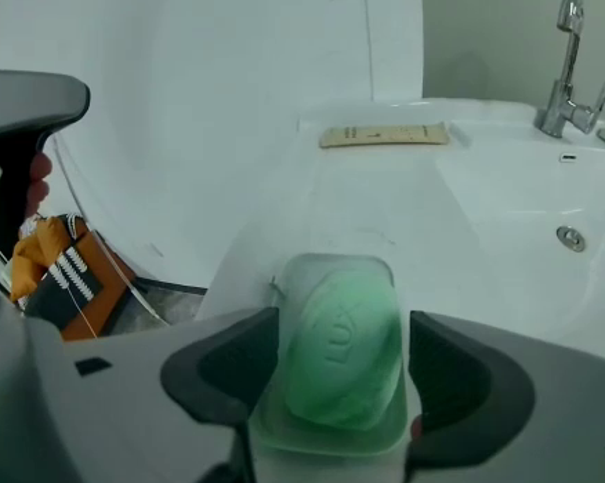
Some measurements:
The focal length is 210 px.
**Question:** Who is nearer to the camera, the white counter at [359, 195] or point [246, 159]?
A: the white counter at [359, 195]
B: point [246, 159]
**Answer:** A

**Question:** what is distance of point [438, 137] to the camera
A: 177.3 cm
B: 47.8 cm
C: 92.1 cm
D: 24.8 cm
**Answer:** D

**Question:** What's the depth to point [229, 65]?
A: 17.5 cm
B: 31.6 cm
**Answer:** B

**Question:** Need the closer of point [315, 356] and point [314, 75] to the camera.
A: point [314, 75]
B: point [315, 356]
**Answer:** B

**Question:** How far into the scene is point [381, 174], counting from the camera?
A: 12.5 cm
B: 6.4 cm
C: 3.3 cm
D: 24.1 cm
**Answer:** D

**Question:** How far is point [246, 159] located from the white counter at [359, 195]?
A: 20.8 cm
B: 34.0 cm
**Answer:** B

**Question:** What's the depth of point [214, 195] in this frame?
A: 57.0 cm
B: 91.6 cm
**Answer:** A

